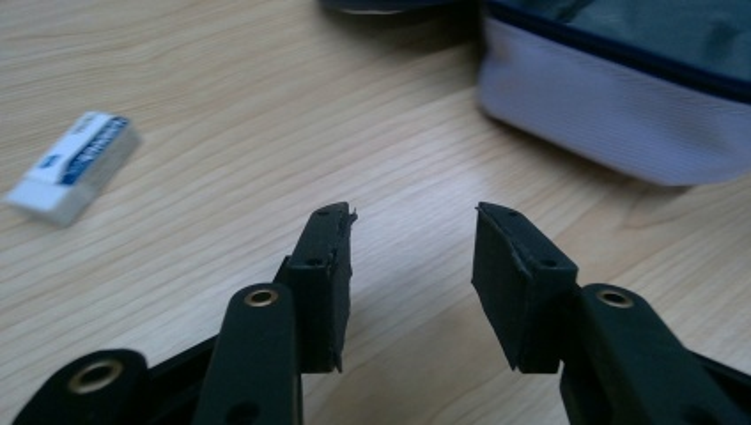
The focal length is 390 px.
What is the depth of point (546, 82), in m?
0.135
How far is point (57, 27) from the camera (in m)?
0.189
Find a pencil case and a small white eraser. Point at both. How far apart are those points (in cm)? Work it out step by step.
Pencil case: at (617, 75), depth ≈ 12.2 cm
Small white eraser: at (64, 181), depth ≈ 12.5 cm
Offset in the image plane ≈ 18.2 cm
Depth offset = 12.5 - 12.2 = 0.3 cm
Straight-line distance = sqrt(offset in the image plane^2 + depth offset^2) = sqrt(18.2^2 + 0.3^2) = 18.2 cm
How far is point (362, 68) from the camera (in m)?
0.179
